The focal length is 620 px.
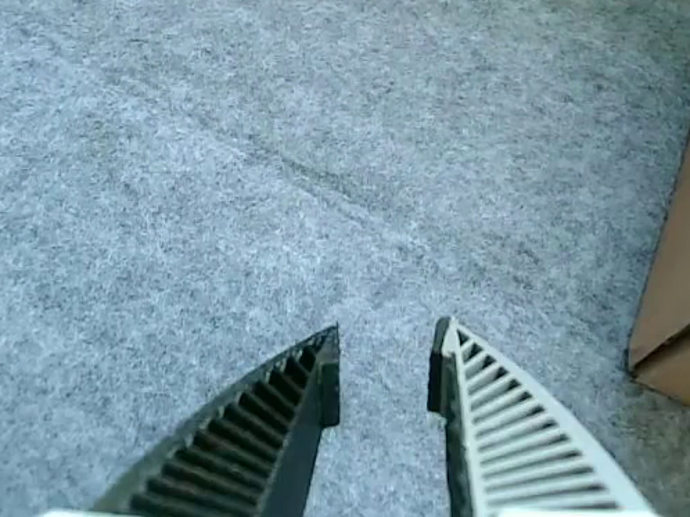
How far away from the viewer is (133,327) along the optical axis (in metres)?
0.169

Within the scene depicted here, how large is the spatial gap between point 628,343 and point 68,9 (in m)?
0.215

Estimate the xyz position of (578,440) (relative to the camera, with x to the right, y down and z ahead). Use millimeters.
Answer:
(33, 26, 88)

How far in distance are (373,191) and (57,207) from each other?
9.3 centimetres

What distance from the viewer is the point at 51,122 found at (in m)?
0.199

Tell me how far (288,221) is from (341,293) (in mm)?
28

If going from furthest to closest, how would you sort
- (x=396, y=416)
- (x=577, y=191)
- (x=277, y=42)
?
(x=277, y=42), (x=577, y=191), (x=396, y=416)

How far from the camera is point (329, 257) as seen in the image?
18.4 cm

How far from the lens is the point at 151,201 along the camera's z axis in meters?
0.188

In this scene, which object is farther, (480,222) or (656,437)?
(480,222)

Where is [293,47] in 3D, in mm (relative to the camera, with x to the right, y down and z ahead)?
(-19, -75, 224)

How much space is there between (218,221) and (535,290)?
96mm

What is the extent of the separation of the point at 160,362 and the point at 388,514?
0.069m

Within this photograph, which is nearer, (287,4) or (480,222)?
(480,222)

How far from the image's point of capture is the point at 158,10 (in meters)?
0.226

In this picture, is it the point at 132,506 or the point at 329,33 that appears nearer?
the point at 132,506

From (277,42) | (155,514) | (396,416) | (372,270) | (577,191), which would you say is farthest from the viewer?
(277,42)

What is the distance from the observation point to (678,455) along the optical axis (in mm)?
164

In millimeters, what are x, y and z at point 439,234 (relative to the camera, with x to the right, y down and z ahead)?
(29, -7, 190)

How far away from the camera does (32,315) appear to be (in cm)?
16.8

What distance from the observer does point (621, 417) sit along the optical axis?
0.167 meters

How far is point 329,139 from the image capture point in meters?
0.205
